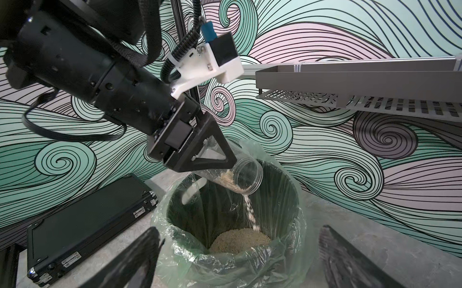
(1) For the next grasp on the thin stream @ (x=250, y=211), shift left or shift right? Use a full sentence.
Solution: In the photo, the thin stream @ (x=250, y=211) is found to the right of the gripper.
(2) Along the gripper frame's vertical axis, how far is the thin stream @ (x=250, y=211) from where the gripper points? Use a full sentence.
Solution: For the arm to point straight at the thin stream @ (x=250, y=211), its up/down shift in the gripper frame is 22.7 centimetres down.
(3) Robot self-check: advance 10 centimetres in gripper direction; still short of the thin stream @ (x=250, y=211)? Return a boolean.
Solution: true
